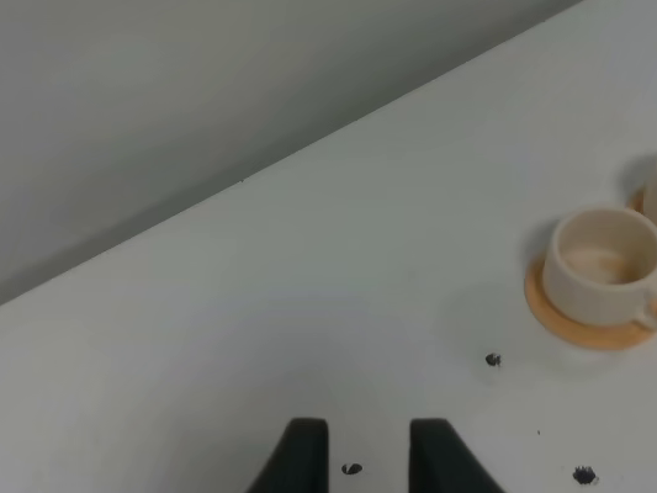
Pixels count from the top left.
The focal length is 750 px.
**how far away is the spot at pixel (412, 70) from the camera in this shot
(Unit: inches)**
24.0 in.

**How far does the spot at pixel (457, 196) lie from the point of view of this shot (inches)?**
18.5 in.

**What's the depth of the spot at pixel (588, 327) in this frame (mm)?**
398 mm.

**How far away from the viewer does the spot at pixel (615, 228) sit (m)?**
0.403 m.

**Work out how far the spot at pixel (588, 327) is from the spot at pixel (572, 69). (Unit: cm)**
21.7 cm.

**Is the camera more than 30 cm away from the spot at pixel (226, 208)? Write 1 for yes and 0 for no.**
1

